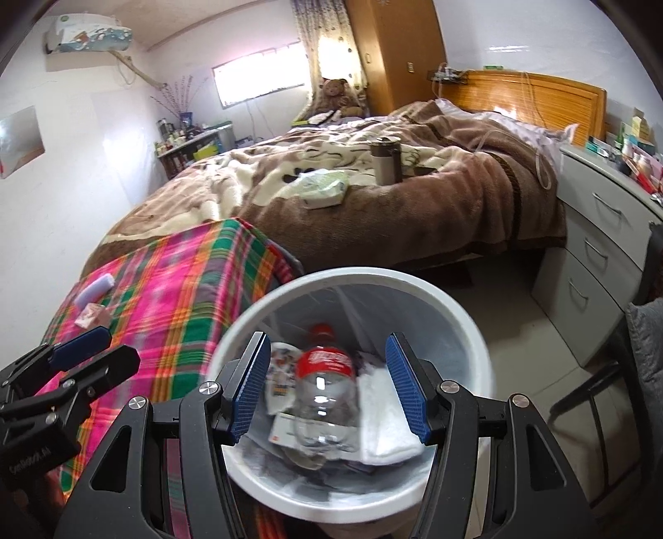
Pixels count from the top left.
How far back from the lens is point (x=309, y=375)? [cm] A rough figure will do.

22 cm

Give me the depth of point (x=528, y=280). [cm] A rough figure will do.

79 cm

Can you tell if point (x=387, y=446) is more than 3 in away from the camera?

yes

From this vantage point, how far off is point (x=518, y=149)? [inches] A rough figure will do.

21 in

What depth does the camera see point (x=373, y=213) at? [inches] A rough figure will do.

21 in

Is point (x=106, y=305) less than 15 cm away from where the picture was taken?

no

